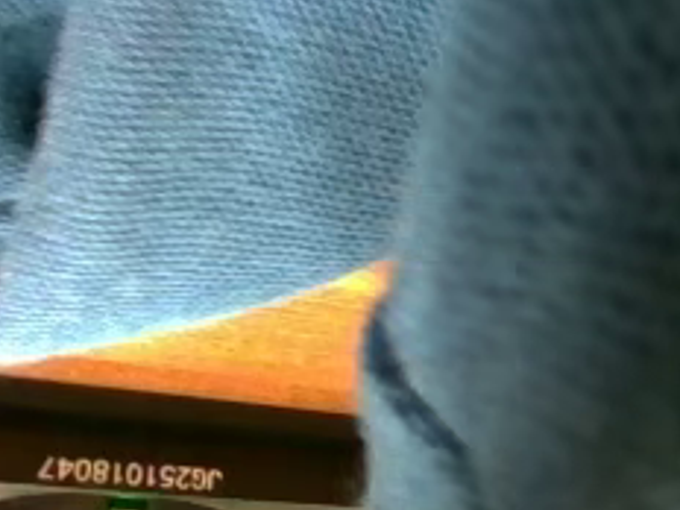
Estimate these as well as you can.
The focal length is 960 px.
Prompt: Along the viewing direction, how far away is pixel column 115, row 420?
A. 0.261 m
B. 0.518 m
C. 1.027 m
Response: A

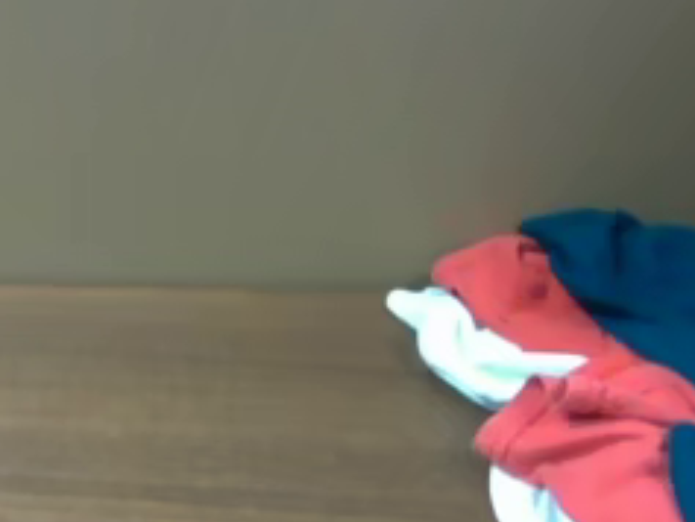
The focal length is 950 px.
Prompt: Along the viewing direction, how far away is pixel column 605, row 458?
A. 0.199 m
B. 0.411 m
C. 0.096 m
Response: B

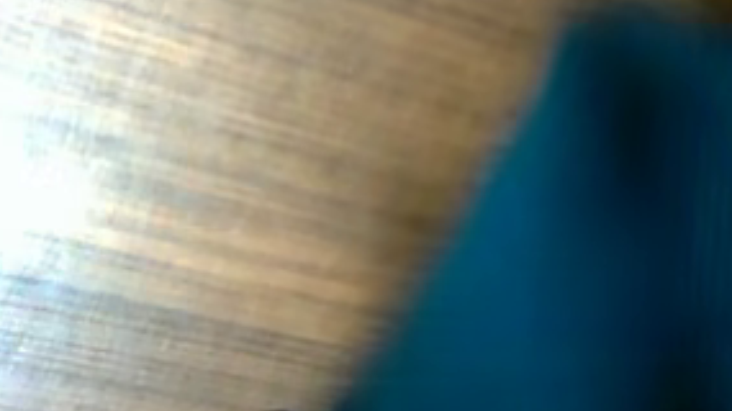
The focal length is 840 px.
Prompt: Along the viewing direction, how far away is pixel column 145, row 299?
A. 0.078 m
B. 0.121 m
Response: B

